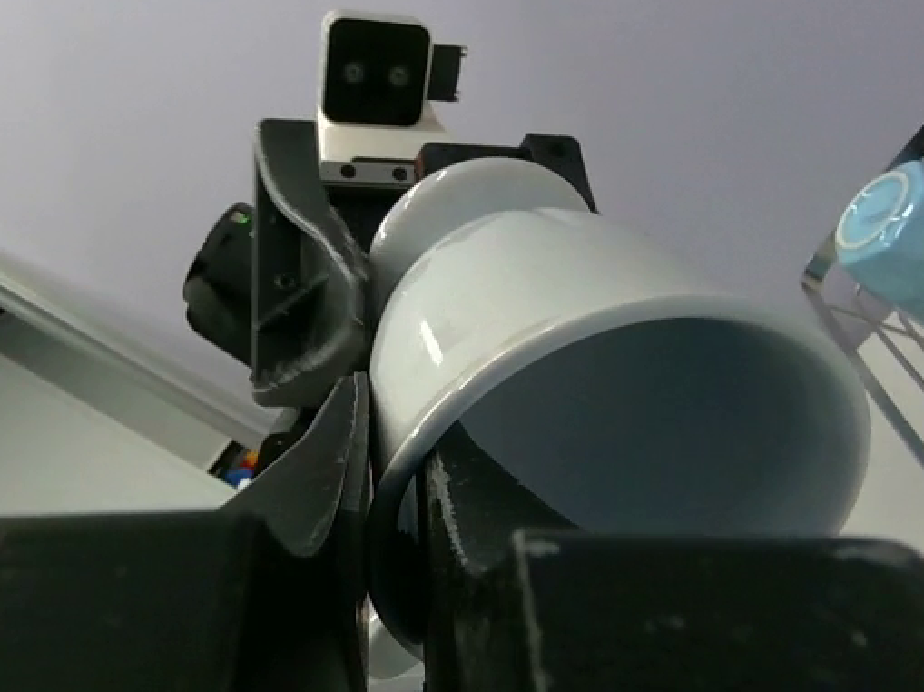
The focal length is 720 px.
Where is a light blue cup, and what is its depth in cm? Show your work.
Pixel: (903, 226)
Endpoints: (900, 166), (900, 309)
Size in the image = 309 - 166 = 143 px
Real size ≈ 7.3 cm
Distance = focal length * real size / size in the image = 720 * 7.3 / 143 = 36.8 cm
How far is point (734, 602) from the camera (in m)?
0.032
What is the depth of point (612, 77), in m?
0.568
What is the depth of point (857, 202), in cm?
37.7
